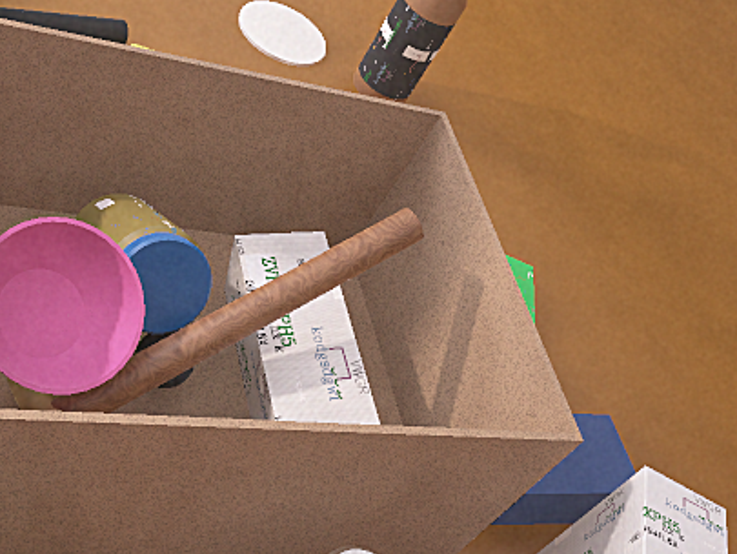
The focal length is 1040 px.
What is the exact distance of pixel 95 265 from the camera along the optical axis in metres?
0.65

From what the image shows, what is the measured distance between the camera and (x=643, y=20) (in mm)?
1585

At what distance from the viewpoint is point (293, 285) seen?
686 mm

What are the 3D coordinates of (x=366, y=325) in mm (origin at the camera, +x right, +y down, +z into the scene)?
(-2, 41, 882)

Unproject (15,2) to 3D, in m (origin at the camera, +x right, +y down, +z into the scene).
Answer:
(-0.325, -0.252, 0.945)

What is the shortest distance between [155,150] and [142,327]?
0.17m

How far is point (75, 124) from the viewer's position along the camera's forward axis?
73.8 cm

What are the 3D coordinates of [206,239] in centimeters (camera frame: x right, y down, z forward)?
(-13.4, -3.1, 85.9)

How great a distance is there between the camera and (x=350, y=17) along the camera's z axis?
120.1 cm

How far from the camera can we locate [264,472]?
588 millimetres

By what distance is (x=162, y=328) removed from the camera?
2.225 feet

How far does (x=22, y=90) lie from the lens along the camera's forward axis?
702mm

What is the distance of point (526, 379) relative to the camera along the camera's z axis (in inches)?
27.67
